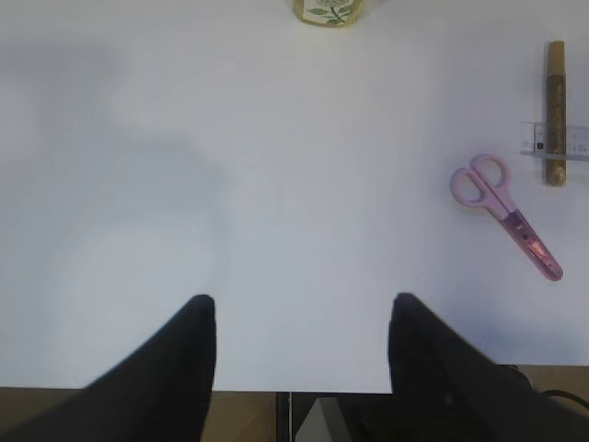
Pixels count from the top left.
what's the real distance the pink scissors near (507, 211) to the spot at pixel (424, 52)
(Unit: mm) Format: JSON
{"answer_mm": 158}
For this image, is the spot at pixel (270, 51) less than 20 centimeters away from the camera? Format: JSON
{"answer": false}
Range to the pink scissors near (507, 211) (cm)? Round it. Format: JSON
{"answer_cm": 39}
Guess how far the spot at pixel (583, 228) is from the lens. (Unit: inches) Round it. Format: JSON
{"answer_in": 16}
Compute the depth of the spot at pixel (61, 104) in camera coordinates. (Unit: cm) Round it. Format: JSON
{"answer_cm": 39}
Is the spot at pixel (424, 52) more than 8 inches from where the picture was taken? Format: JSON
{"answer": true}
